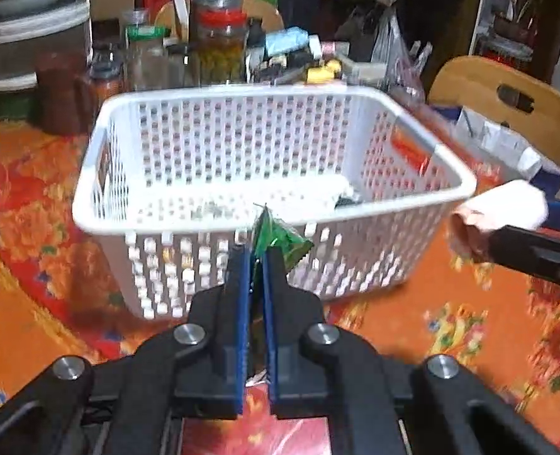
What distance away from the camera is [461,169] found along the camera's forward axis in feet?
1.01

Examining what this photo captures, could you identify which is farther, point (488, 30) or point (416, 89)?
point (488, 30)

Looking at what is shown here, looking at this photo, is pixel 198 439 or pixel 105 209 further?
pixel 105 209

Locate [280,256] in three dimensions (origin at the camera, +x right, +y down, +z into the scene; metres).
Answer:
(0.000, 0.009, 0.122)

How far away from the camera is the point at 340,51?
83.9 centimetres

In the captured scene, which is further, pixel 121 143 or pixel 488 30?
pixel 488 30

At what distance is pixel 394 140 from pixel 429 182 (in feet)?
0.24

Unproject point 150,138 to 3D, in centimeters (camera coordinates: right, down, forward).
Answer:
(-14.0, -9.3, 39.3)

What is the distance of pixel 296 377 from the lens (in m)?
0.08

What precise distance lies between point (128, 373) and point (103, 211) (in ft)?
0.76

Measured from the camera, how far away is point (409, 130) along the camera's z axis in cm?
36.7

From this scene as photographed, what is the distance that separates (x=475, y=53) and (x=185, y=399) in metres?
2.52

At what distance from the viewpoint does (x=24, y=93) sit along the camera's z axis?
1.706 feet

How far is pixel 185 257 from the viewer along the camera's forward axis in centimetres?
25.0

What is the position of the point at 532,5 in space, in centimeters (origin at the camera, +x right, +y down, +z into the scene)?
(158.5, -124.0, 169.5)

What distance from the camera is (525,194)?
18.4 centimetres

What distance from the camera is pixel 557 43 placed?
2.33 meters

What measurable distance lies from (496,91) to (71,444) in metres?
0.97

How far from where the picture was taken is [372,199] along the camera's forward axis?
45.0 cm

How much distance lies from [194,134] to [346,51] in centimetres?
58.9

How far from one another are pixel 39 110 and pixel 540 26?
3352mm

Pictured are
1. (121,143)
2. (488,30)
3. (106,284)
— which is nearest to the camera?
(106,284)

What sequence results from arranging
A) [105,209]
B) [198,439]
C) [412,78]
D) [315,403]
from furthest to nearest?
[412,78], [105,209], [198,439], [315,403]
